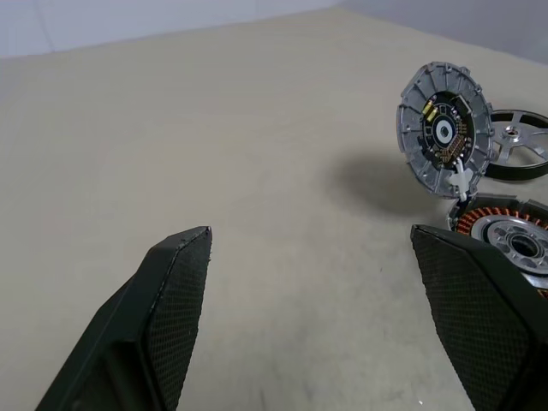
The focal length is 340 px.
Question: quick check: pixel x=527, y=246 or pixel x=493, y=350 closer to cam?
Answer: pixel x=493, y=350

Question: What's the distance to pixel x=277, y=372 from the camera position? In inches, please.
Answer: 6.6

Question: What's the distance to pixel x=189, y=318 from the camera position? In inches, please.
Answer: 3.2

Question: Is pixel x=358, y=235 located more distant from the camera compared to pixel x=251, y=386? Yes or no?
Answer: Yes.

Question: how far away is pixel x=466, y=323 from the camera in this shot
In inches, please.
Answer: 2.9

